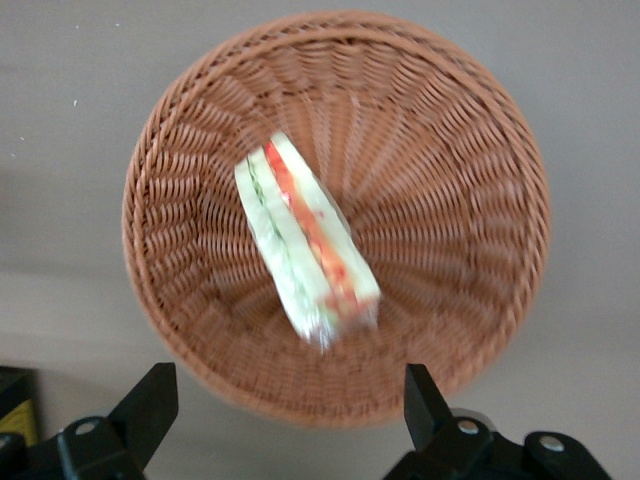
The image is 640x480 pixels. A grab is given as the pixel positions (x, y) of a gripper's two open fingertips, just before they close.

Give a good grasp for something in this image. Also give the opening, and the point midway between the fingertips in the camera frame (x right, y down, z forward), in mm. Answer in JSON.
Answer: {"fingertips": [[290, 337], [375, 225]], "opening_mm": 82, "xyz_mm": [5, 22, 220]}

